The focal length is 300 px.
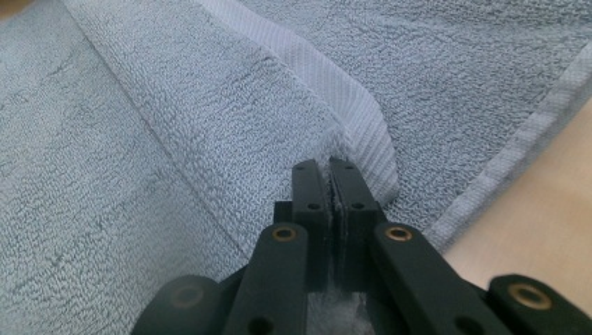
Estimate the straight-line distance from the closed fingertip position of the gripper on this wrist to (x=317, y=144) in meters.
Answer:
0.022

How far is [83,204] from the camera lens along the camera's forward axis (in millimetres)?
157

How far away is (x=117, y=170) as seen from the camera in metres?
0.163

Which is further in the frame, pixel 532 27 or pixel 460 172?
pixel 532 27

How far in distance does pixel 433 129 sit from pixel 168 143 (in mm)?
130

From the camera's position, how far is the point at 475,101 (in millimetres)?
134

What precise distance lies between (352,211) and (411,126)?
0.074 meters

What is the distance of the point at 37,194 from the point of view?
16.7cm

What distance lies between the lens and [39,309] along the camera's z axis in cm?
11.8

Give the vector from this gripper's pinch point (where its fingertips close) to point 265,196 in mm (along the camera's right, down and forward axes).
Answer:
(-20, 5, 7)

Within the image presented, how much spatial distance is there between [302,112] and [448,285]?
10.3cm

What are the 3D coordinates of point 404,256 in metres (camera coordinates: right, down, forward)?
(0.022, 0.018, 0.061)

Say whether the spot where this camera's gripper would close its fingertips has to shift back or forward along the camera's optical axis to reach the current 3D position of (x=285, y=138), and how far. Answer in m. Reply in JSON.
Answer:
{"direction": "forward", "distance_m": 0.024}

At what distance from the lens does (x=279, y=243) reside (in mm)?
67

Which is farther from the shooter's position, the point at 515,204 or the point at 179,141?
the point at 179,141

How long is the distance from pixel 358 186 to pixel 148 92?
0.482 feet

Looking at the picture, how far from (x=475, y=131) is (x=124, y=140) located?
17.7 centimetres

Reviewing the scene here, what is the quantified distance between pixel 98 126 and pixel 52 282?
9.3cm

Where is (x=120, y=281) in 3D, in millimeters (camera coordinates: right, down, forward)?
(-69, 45, 119)

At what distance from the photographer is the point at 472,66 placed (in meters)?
0.151

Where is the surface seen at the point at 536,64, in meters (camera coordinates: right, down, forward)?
(0.110, -0.047, 0.137)

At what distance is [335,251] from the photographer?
86 mm

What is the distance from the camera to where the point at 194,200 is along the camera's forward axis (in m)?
0.130

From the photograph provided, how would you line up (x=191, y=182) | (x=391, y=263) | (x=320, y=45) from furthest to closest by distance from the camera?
(x=320, y=45)
(x=191, y=182)
(x=391, y=263)

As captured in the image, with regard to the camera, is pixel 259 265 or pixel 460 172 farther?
pixel 460 172

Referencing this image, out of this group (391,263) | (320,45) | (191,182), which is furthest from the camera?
(320,45)

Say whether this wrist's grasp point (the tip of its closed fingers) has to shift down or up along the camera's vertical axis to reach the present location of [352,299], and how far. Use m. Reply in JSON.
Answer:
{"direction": "down", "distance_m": 0.031}
